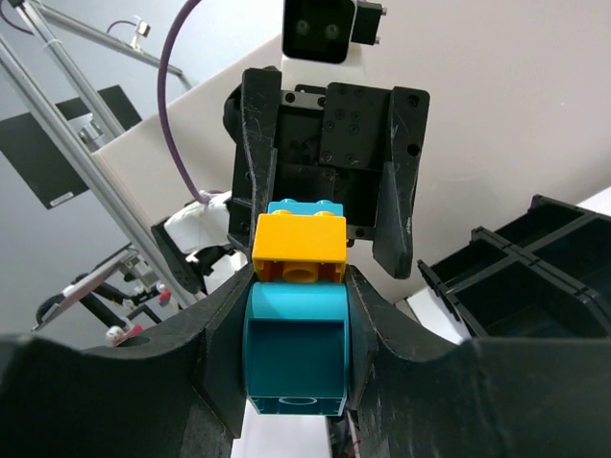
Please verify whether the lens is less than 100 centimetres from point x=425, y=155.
yes
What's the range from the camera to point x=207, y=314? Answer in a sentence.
It's about 9.4 centimetres away.
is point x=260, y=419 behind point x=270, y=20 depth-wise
no
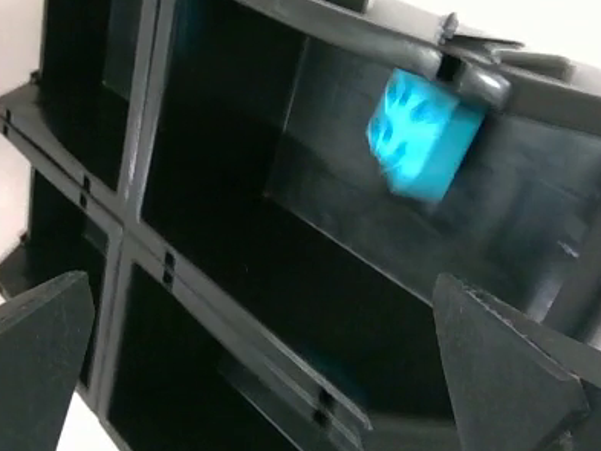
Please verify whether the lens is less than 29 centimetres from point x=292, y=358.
yes
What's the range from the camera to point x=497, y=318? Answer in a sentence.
It's about 11.1 centimetres away.
